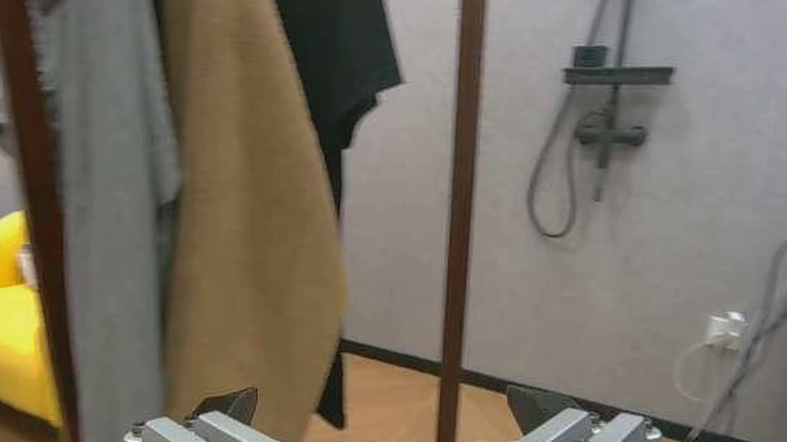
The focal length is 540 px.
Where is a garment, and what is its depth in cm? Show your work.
Position in the image: (258, 286)
Edge pixels: (185, 189), (329, 187)
Size in the image = sqrt((329 - 185)^2 + (189 - 187)^2) = 144 px
Actual size: about 12.5 cm
Distance from the camera = focal length * actual size / size in the image = 540 * 12.5 / 144 = 46.9 cm
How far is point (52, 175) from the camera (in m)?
0.58
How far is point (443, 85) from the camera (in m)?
1.82
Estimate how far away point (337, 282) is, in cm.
51.2
